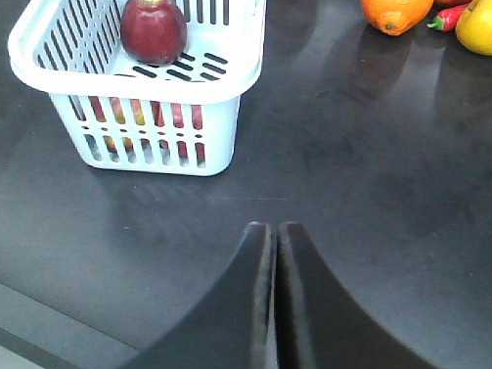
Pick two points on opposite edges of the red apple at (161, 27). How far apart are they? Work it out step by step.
Real size ≈ 7.2 cm
Endpoints: (120, 27), (186, 27)
Apparent size = 186 - 120 = 66 px
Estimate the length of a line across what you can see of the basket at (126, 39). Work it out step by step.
Real size ≈ 19.8 cm
Endpoints: (10, 31), (262, 49)
Apparent size = sqrt((262 - 10)^2 + (49 - 31)^2) = 253 px
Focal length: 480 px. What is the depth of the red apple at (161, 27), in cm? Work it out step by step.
Depth = focal length * real size / apparent size = 480 * 7.2 / 66 = 52.4 cm
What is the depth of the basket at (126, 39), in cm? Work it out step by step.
Depth = focal length * real size / apparent size = 480 * 19.8 / 253 = 37.6 cm
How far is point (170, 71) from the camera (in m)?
0.577
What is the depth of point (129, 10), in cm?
53.1
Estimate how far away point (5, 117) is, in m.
0.521
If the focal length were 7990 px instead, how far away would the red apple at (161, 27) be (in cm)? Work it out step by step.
Depth = focal length * real size / apparent size = 7990 * 7.2 / 66 = 871.6 cm
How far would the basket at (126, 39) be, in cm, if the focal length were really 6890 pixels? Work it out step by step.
Depth = focal length * real size / apparent size = 6890 * 19.8 / 253 = 539.2 cm
